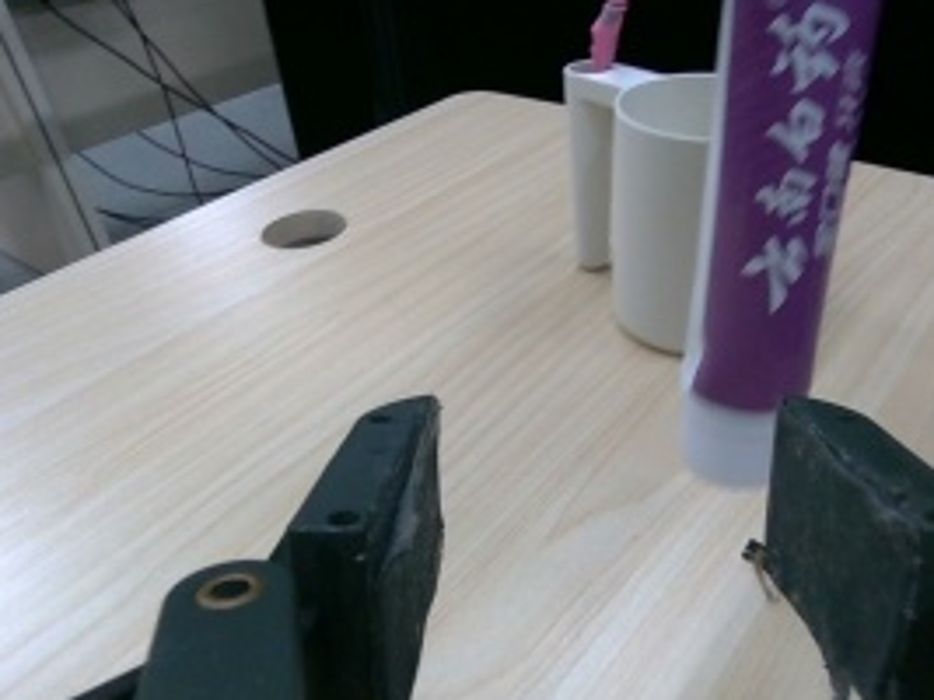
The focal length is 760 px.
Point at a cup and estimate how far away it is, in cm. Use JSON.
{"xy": [634, 194], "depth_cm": 29.3}
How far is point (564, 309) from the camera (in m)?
0.36
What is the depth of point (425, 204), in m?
0.46
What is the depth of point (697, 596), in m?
0.24
